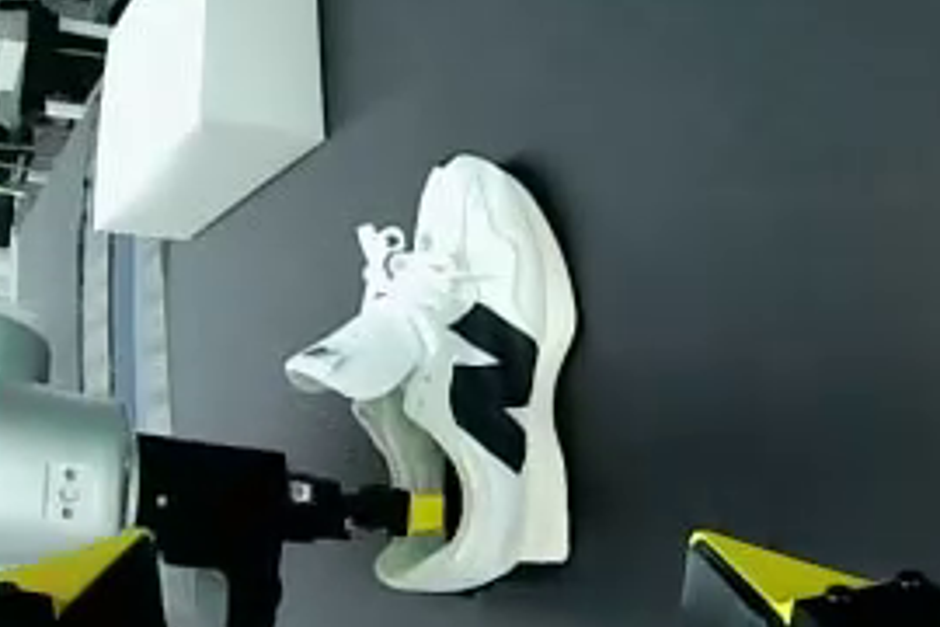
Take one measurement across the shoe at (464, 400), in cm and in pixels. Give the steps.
Physical size: about 23.9 cm
Edge pixels: (388, 231), (536, 562)
Size in the image = sqrt((536 - 388)^2 + (562 - 231)^2) = 363 px
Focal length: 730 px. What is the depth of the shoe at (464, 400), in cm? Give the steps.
Distance from the camera = focal length * physical size / size in the image = 730 * 23.9 / 363 = 48.1 cm
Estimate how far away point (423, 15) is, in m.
0.620
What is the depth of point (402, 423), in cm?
44.5
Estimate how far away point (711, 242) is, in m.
0.398
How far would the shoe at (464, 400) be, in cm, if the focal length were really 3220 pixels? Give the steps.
Distance from the camera = focal length * physical size / size in the image = 3220 * 23.9 / 363 = 212.0 cm
